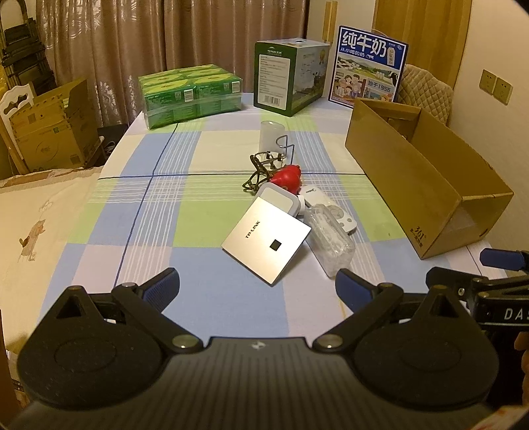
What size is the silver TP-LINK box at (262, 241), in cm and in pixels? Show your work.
Physical size ≈ 8.8 cm
Opposite edges: (246, 266), (283, 211)
Size in pixels = √((283 - 246)² + (266 - 211)²) = 66 px
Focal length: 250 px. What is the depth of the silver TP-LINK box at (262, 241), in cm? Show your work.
Depth = focal length · physical size / size in pixels = 250 · 8.8 / 66 = 33.3 cm
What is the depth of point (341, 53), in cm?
65.4
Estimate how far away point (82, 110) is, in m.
0.92
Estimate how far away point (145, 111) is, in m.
0.55
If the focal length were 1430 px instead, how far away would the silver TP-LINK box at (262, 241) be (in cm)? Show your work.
Depth = focal length · physical size / size in pixels = 1430 · 8.8 / 66 = 190.7 cm
